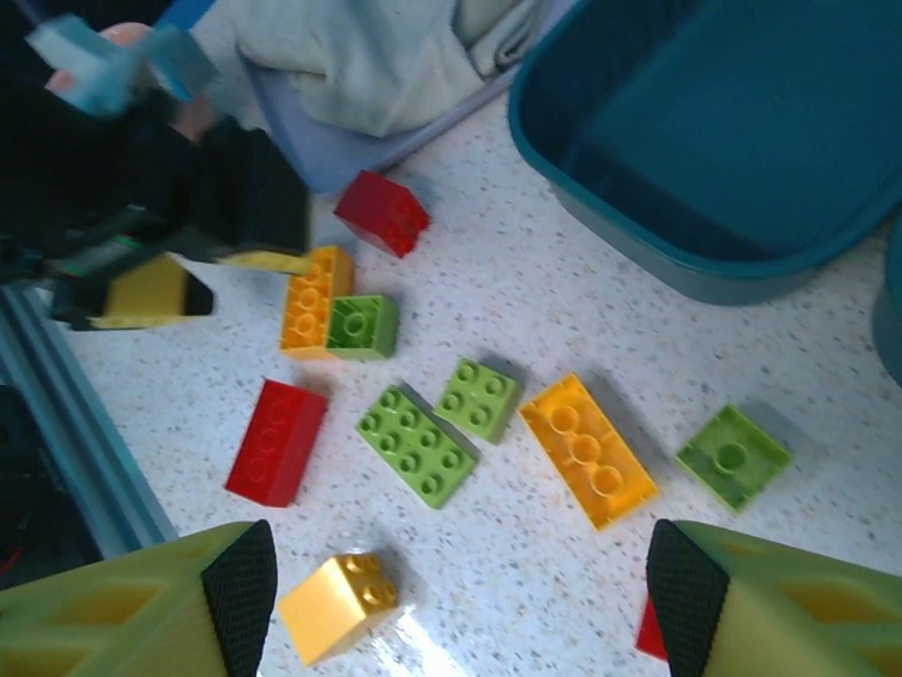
Operator: As seen in the picture, which way should the gripper move horizontally to close the gap between itself and the teal tray near (733,113)?
Robot: right
Operator: Looking at this image, is the gripper to the left of the long orange brick near (588,452)? Write 1 for yes and 0 for no.
Robot: 1
Operator: If the robot picked up the long orange brick near (588,452) and carried it over to the teal tray near (733,113), would it move up or down in the image?
Robot: up
